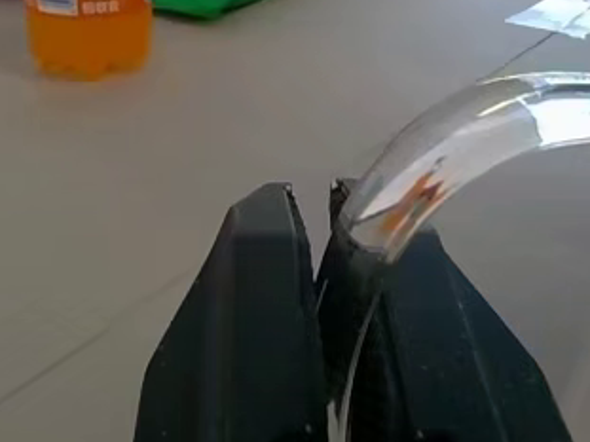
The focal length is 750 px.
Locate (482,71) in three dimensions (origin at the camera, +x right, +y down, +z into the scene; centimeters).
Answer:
(10.5, -8.4, 42.1)

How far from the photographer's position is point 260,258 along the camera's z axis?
0.074m

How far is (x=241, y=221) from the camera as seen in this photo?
79mm

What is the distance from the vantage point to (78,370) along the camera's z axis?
193mm

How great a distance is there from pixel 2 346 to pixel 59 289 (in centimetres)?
2.8

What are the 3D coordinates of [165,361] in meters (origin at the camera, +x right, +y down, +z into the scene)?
(-0.012, 0.013, 0.070)

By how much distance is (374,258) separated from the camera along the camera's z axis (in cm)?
7.7

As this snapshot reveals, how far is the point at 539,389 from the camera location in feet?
0.225

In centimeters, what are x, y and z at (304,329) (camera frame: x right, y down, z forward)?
(0.1, 0.9, 6.7)

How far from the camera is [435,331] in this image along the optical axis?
7.0cm

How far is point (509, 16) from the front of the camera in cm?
52.8

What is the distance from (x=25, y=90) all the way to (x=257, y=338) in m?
0.322

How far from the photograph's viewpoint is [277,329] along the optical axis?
67 mm

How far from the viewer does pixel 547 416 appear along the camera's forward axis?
67mm

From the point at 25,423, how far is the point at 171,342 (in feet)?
0.401
